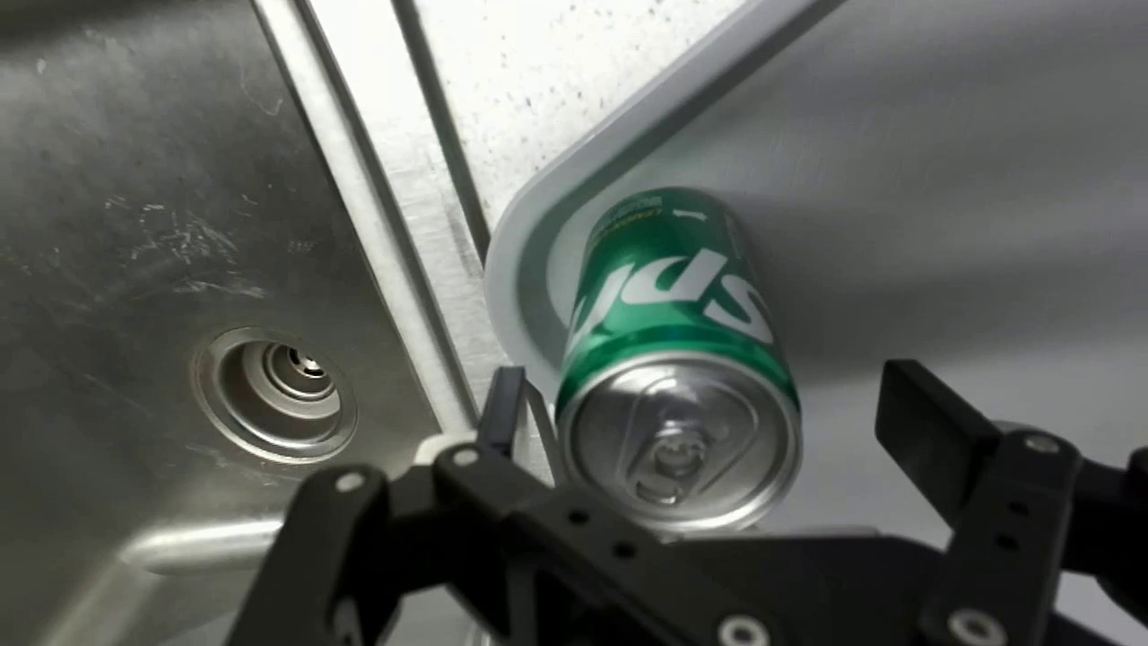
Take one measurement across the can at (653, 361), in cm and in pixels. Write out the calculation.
Real size ≈ 4.9 cm
Opposite edges: (562, 371), (779, 349)
Size in the image = √((779 - 562)² + (371 - 349)²) = 218 px
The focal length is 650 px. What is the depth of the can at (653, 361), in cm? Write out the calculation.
Distance = focal length × real size / size in the image = 650 × 4.9 / 218 = 14.6 cm
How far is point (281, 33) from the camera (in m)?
0.211
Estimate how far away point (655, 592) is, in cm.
7.5
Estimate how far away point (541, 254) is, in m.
0.232
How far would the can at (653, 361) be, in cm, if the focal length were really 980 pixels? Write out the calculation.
Distance = focal length × real size / size in the image = 980 × 4.9 / 218 = 22.0 cm
